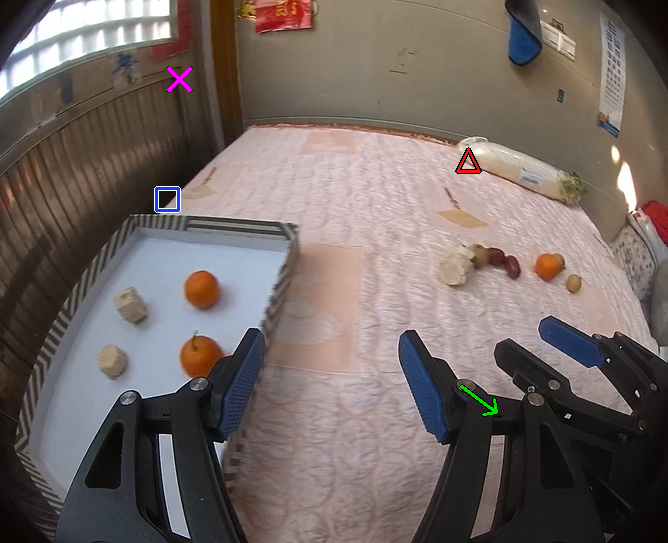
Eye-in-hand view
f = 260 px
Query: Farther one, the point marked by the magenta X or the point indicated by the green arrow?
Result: point marked by the magenta X
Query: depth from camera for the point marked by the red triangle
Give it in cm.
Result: 43.2
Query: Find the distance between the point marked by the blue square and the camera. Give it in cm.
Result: 48.8
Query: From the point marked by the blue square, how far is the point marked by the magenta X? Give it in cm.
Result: 29.7
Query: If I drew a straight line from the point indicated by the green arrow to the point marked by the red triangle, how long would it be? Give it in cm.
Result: 51.4
